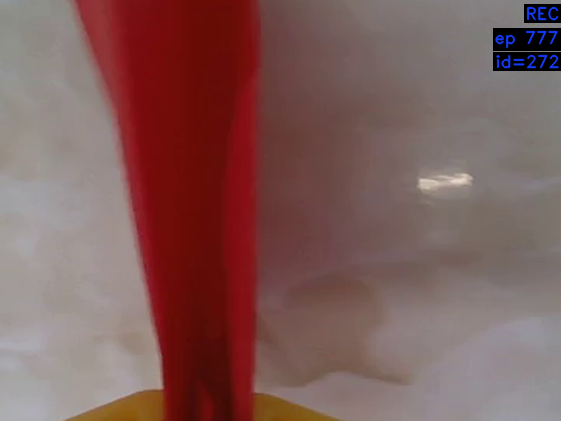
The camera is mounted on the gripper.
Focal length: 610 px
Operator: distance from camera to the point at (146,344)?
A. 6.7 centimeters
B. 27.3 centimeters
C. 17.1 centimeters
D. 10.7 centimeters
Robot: C.
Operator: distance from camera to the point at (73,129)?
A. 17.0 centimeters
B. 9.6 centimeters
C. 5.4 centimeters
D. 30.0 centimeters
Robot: A.
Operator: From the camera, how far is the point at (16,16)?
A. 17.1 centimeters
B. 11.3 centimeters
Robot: A.
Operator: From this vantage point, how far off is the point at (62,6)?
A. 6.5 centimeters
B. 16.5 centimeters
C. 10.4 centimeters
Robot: B.
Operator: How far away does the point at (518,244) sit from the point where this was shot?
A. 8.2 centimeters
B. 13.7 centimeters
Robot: B.
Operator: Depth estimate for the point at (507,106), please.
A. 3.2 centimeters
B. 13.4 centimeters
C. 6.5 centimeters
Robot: B.
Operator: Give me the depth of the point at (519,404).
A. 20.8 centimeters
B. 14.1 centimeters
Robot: B.
